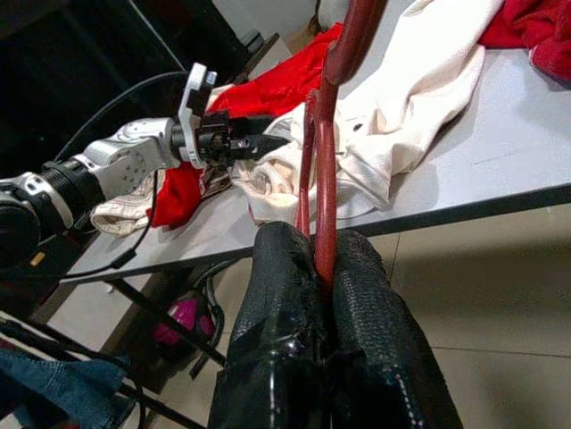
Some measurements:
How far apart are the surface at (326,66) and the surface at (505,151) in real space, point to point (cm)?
about 23.4 cm

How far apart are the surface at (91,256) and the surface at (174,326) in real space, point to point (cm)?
about 32.7 cm

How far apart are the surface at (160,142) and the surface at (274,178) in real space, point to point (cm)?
about 14.6 cm

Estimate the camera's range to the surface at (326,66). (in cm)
about 7.8 cm

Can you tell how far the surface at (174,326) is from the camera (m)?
about 1.016 m

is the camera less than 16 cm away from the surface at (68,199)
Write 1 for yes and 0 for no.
0

